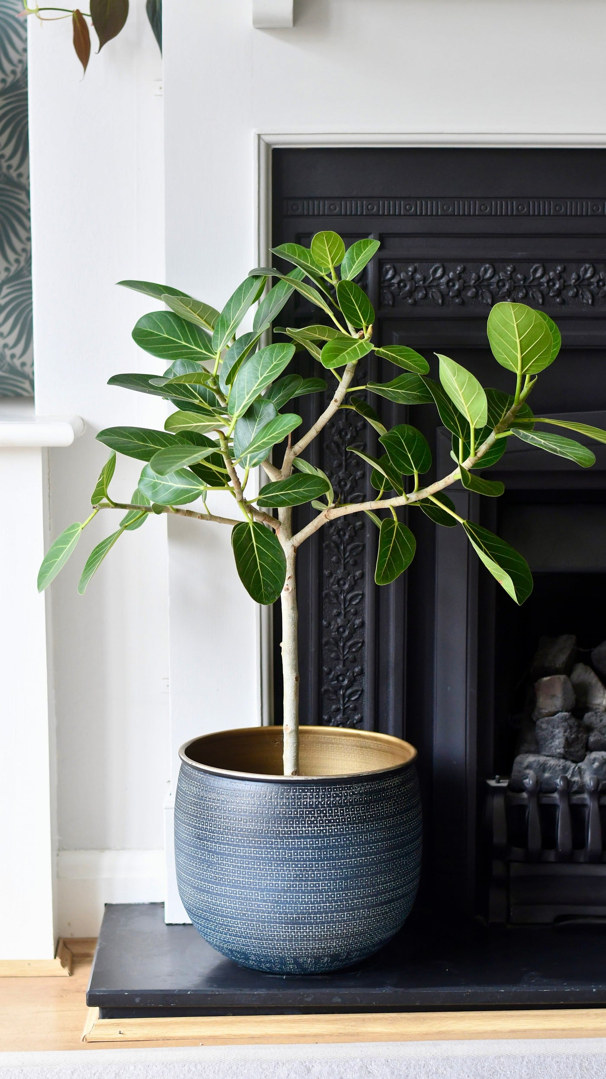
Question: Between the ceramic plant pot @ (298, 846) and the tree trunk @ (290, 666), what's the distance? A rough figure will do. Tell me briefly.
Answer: Best guess: 0.2 m.

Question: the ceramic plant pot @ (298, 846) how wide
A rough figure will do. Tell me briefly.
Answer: Somewhere near 0.3 m.

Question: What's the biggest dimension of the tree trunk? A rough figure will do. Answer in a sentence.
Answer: My estimate is 0.3 m.

